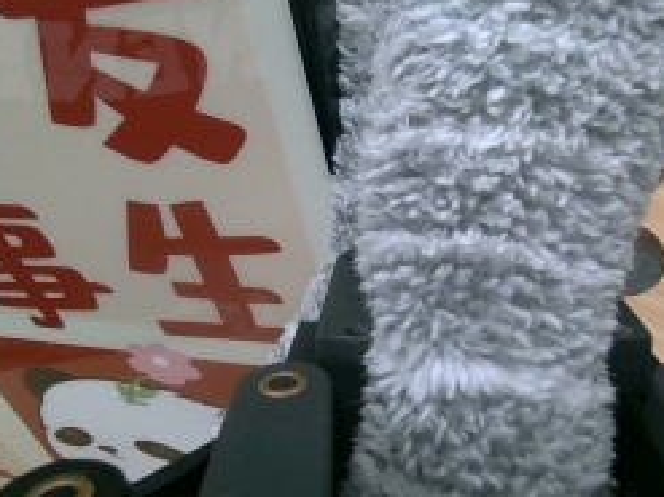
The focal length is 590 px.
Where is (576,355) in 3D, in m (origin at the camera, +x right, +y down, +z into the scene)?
(0.030, 0.013, 0.067)

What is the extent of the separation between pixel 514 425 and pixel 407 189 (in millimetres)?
31

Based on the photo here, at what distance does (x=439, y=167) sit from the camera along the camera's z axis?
0.069m

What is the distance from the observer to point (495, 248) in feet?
0.219

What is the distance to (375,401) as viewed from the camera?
7.2 centimetres

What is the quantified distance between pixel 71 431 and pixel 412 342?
0.187 metres

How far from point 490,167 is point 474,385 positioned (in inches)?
1.01

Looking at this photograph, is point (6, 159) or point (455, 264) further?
point (6, 159)

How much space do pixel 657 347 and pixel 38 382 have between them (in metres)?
0.279

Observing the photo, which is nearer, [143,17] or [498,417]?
[498,417]

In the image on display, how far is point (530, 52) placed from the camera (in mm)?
64

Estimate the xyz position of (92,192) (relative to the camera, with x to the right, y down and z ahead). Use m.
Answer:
(-0.050, -0.012, 0.132)

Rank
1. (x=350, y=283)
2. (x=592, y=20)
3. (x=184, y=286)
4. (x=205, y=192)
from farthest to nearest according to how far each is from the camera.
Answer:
(x=184, y=286) → (x=205, y=192) → (x=350, y=283) → (x=592, y=20)

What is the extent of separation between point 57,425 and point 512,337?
0.198 m

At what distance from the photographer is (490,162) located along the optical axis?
6.6cm

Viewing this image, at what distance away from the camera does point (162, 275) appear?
145 millimetres

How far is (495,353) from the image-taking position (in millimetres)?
68

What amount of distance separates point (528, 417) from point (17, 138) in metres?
0.113

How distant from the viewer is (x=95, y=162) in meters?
0.126

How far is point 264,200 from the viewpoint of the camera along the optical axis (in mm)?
108

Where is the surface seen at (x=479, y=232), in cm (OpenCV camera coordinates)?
(1.8, -0.2, 6.7)

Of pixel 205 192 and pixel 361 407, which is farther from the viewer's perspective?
pixel 205 192

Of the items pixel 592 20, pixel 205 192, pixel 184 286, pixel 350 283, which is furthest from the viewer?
pixel 184 286
